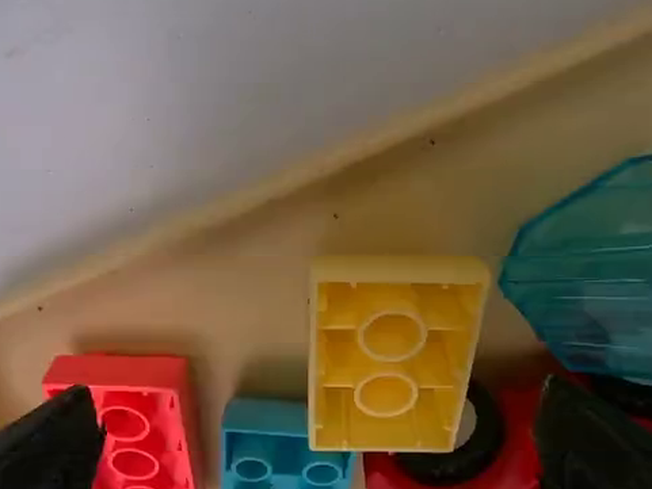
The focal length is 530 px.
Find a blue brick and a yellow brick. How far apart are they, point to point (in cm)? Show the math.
Blue brick: at (282, 472), depth ≈ 12.8 cm
Yellow brick: at (397, 355), depth ≈ 10.5 cm
Difference in the image plane ≈ 4.2 cm
Depth difference = 12.8 − 10.5 = 2.3 cm
Distance = √(difference in the image plane² + depth difference²) = √(4.2² + 2.3²) = 4.8 cm
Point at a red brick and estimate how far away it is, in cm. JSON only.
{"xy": [141, 443], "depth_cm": 13.6}
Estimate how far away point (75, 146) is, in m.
0.109
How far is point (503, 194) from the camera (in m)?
0.113
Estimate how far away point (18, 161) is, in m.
0.110
